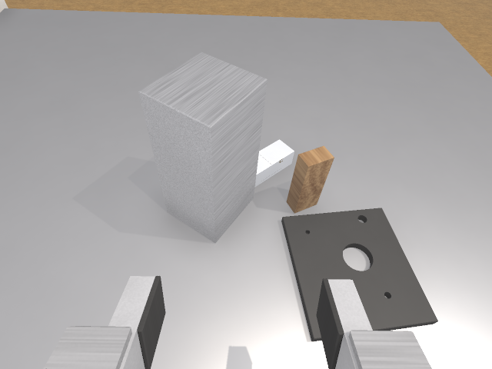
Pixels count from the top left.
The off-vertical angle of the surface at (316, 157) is 90 degrees.
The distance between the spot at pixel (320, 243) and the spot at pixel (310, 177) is 6.7cm.
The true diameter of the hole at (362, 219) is 1.0cm.
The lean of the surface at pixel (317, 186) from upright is 0 degrees.
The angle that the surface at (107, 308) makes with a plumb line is 90 degrees.
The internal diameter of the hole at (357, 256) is 3.0cm.
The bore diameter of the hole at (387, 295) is 0.6cm.
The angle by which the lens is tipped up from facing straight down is 40 degrees.
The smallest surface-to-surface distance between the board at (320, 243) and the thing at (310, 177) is 0.8cm.
